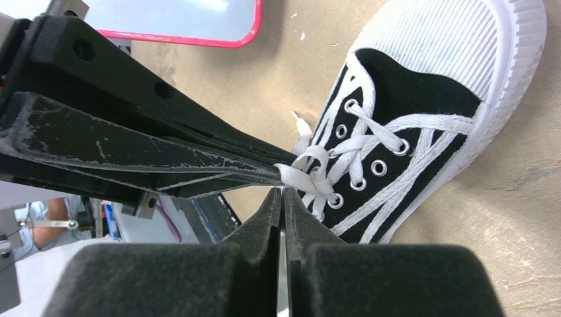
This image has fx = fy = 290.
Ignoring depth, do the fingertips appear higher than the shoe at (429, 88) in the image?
No.
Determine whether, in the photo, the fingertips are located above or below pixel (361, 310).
The fingertips appear above pixel (361, 310) in the photo.
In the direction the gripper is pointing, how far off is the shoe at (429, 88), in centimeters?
The shoe at (429, 88): 3.0cm.
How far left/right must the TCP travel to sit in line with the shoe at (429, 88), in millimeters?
69mm right, roughly.
